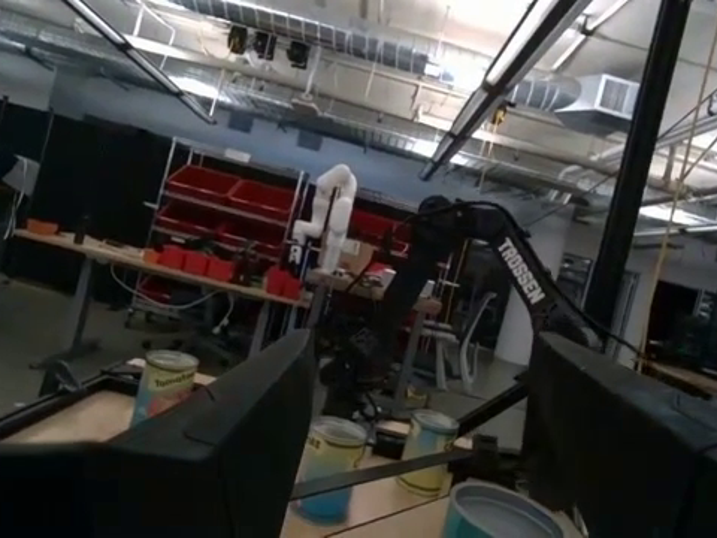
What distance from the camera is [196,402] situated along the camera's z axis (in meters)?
0.071

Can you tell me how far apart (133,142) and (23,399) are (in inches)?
99.37

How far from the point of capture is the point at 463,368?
3908 mm

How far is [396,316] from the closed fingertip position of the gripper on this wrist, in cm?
62.9

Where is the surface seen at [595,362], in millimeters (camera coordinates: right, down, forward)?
(43, 17, 84)

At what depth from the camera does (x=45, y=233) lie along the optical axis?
3.018m

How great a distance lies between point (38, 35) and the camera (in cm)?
442.2

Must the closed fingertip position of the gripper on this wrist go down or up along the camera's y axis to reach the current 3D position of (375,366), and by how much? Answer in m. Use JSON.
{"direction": "down", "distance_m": 0.130}

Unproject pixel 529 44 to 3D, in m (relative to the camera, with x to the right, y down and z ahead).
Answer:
(0.962, -1.263, 2.661)

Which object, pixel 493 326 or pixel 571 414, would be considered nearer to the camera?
pixel 571 414

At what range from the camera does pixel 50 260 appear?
426.1cm

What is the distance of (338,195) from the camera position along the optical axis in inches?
104.78

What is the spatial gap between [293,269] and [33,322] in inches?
83.13

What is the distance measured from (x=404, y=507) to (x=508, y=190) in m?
4.885

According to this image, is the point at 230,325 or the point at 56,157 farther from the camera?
the point at 56,157

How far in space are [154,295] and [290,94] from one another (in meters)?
2.316

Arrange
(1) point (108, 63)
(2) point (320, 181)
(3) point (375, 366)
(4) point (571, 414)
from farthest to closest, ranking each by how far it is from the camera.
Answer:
1. (1) point (108, 63)
2. (2) point (320, 181)
3. (3) point (375, 366)
4. (4) point (571, 414)

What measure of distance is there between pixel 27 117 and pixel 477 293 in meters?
4.209

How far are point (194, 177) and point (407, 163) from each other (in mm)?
2192

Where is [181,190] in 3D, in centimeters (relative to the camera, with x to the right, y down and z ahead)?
(-138.1, -61.4, 388.0)

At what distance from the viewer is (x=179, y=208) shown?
3.903 meters

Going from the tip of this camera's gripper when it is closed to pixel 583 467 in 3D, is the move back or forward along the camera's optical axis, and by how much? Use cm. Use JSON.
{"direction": "back", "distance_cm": 2.6}

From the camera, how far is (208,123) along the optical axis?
493.5cm

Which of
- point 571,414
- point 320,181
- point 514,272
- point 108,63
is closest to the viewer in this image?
point 571,414

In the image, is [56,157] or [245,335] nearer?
[245,335]

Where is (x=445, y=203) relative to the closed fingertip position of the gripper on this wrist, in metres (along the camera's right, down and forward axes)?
(0.106, -0.111, 0.562)

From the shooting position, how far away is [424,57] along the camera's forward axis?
357.0 cm
